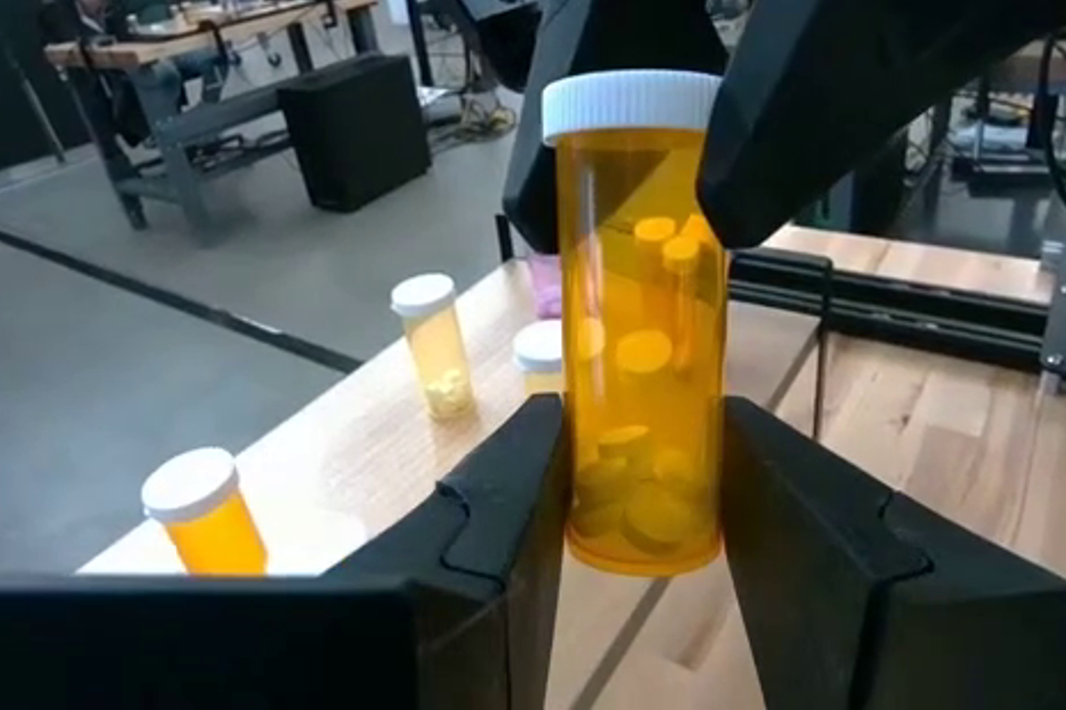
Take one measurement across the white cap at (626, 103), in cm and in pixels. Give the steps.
Physical size ≈ 2.1 cm
Endpoints: (544, 111), (713, 96)
Size in the image = √((713 - 544)² + (111 - 96)²) = 170 px
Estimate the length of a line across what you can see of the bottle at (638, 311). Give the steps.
Physical size ≈ 6.1 cm
Endpoints: (630, 71), (648, 572)
Size in the image = √((648 - 630)² + (572 - 71)²) = 501 px
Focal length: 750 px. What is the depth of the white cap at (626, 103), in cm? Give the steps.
Depth = focal length · physical size / size in the image = 750 · 2.1 / 170 = 9.3 cm
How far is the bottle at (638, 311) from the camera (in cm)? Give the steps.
Depth = focal length · physical size / size in the image = 750 · 6.1 / 501 = 9.1 cm
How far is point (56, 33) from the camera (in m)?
3.078
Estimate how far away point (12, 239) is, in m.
3.401
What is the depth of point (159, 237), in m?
3.191
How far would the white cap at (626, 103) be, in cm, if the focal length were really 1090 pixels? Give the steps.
Depth = focal length · physical size / size in the image = 1090 · 2.1 / 170 = 13.5 cm
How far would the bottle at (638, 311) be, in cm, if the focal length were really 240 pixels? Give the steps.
Depth = focal length · physical size / size in the image = 240 · 6.1 / 501 = 2.9 cm
